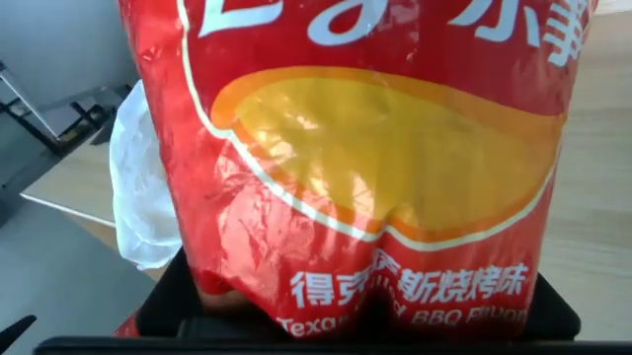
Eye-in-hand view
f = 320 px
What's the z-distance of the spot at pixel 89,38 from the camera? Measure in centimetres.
About 75.0 centimetres.
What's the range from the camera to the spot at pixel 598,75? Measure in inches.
It's about 14.6 inches away.
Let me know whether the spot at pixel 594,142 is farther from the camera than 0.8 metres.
no
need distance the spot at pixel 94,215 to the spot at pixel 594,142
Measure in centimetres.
Best guess: 78.6 centimetres.
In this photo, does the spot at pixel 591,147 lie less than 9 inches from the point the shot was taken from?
no
